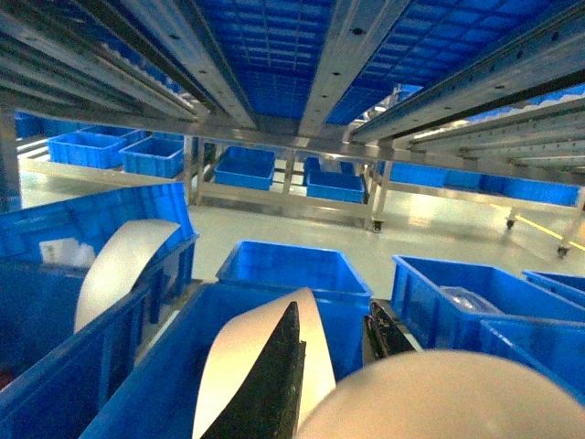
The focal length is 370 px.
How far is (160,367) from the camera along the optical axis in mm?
433

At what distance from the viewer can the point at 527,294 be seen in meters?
0.964

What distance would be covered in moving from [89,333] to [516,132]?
0.718 m

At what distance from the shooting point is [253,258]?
3.595 ft

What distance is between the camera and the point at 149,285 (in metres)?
0.627

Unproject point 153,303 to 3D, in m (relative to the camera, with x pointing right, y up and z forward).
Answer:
(-0.300, -0.150, 0.737)

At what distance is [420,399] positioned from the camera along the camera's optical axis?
0.065m

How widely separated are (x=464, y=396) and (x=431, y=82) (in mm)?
441

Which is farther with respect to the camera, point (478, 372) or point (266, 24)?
point (266, 24)

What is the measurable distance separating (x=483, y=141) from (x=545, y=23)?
1.816 feet

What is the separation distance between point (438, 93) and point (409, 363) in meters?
0.423

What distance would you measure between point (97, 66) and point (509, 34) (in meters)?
0.484

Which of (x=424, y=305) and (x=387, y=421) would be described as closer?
(x=387, y=421)

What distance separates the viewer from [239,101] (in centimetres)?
62.0

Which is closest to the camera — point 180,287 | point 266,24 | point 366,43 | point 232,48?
point 366,43

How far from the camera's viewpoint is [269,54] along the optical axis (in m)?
0.420

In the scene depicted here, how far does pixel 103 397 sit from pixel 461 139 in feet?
2.675

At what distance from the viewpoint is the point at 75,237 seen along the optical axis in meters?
0.663

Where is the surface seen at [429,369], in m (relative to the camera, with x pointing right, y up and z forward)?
(0.025, -0.027, 0.070)

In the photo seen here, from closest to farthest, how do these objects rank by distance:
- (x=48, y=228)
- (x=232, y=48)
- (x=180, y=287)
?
(x=232, y=48)
(x=48, y=228)
(x=180, y=287)

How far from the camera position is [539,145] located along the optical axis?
74.4cm

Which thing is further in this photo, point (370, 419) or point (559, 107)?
point (559, 107)

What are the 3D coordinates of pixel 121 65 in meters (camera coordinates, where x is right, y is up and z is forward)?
(-0.265, 0.241, 0.531)
